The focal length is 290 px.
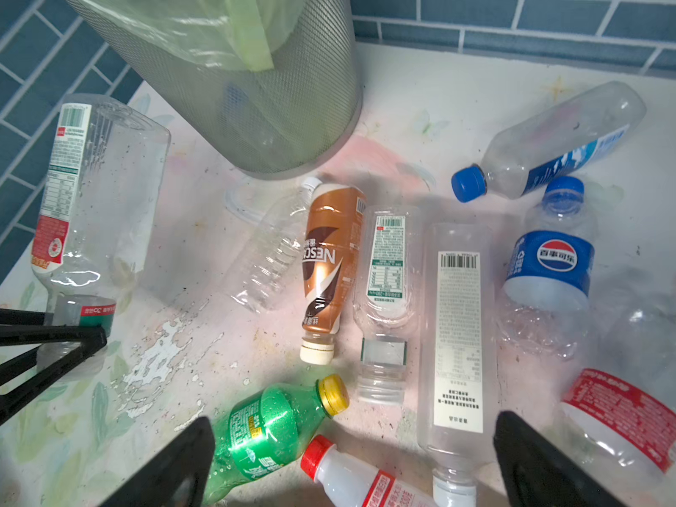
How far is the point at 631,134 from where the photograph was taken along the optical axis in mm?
291

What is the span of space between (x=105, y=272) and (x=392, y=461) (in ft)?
0.923

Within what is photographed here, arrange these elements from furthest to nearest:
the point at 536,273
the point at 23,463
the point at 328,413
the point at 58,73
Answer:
the point at 58,73, the point at 23,463, the point at 328,413, the point at 536,273

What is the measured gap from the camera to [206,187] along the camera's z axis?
1.384 ft

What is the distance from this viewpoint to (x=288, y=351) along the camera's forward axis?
0.307 m

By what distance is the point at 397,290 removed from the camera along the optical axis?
0.783 feet

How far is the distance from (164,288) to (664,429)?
0.480 m

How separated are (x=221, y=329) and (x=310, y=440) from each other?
0.523 ft

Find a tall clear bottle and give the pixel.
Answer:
(456, 334)

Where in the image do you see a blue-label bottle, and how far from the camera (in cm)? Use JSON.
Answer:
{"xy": [554, 263], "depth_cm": 21.5}

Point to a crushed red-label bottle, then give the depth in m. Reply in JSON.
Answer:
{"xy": [624, 418], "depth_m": 0.170}

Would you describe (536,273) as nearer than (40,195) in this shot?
Yes

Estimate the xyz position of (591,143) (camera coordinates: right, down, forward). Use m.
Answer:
(0.226, -0.092, 0.248)

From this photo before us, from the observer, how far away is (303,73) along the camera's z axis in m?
0.278

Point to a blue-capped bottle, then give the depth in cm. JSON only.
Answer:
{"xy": [554, 140], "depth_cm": 25.5}

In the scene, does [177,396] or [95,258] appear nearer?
[95,258]

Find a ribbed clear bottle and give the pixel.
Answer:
(272, 259)

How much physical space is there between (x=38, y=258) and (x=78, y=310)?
43 millimetres

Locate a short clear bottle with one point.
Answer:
[386,298]

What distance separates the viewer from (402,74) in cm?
39.9

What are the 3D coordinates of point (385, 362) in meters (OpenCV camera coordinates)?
(0.041, 0.087, 0.237)

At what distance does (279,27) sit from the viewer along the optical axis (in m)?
0.225

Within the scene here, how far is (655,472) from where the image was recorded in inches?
6.34
